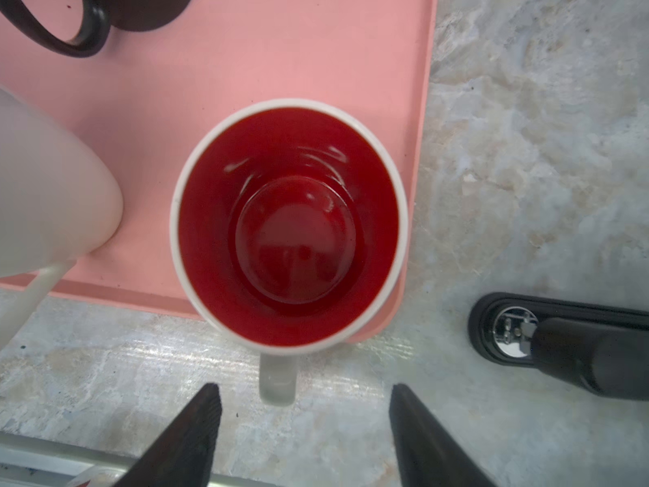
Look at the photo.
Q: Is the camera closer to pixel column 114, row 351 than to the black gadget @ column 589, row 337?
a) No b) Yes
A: a
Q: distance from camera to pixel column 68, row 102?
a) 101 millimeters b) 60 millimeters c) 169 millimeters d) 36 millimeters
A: c
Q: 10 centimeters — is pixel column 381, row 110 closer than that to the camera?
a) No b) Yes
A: a
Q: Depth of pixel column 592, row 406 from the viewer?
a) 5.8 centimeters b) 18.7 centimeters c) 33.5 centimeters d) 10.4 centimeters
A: b
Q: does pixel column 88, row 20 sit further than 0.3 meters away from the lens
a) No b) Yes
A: a
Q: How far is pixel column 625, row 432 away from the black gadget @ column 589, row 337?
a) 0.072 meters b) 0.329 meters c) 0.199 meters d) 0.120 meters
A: d
